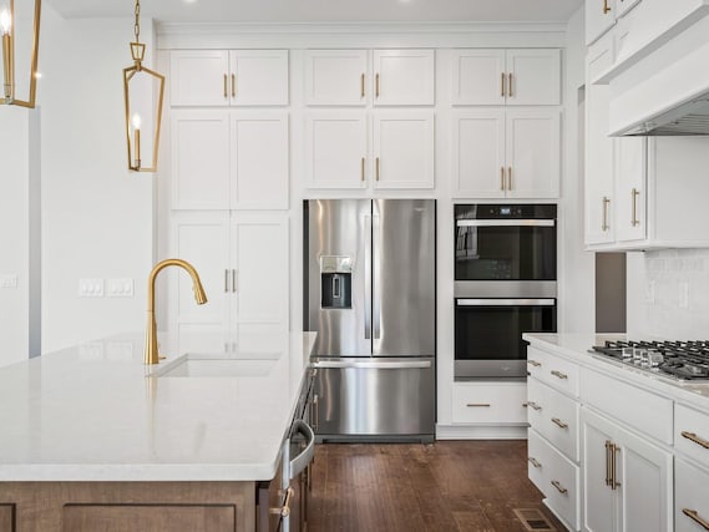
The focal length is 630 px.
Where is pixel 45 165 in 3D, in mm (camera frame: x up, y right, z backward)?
(691, -2116, -4363)

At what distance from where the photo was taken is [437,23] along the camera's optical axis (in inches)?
174

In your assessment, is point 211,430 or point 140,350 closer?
point 211,430

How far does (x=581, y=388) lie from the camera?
2.55 meters

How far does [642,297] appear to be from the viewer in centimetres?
319

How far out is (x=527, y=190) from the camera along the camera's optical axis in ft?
14.5

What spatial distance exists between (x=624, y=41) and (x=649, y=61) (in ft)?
1.30

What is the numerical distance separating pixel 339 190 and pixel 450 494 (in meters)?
2.14

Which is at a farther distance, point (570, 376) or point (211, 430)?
point (570, 376)

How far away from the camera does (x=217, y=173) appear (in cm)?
444

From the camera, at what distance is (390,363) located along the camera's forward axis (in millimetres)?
4396

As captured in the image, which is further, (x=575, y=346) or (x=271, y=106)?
(x=271, y=106)

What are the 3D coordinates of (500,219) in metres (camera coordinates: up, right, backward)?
(0.32, 1.02, -4.41)

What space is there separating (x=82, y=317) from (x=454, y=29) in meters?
3.27

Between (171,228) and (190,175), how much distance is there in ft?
1.30

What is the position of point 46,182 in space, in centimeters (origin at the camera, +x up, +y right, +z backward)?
(57, -211, -437)

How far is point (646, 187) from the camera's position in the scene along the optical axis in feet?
8.58

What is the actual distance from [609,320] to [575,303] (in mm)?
371

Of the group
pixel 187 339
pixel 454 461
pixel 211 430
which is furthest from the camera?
pixel 454 461

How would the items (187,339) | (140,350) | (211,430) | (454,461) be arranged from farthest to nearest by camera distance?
(454,461) > (187,339) > (140,350) > (211,430)

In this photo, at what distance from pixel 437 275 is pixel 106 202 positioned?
2.35m

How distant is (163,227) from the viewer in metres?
4.47

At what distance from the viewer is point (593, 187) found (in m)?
3.12
